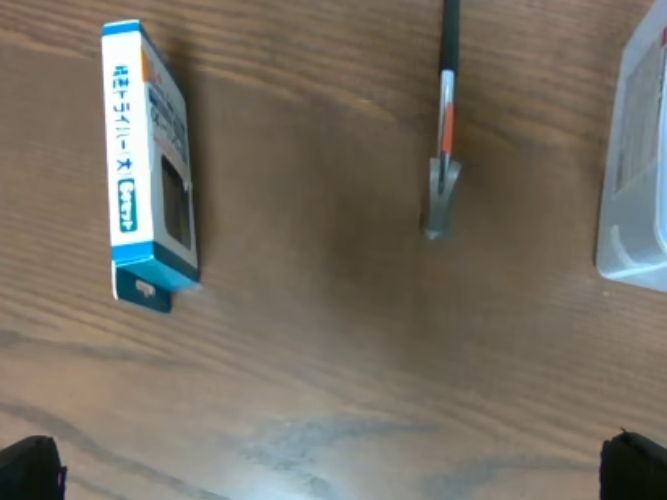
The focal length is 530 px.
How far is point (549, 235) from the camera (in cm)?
32.4
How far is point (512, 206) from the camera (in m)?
0.33
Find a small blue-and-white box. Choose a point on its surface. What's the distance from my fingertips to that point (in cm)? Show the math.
Where the fingertips would meet: pixel (337, 460), depth ≈ 9.5 cm
Small blue-and-white box: pixel (149, 161), depth ≈ 26.2 cm
Forward = object depth - fingertip depth = 26.2 - 9.5 = 16.7 cm
Right of the fingertips ≈ -9.5 cm
Down from the fingertips ≈ -9.0 cm
Total distance = sqrt(forward^2 + right^2 + down^2) = sqrt(16.7^2 + (-9.5)^2 + (-9.0)^2) = 21.2 cm
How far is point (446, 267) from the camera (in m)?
0.32
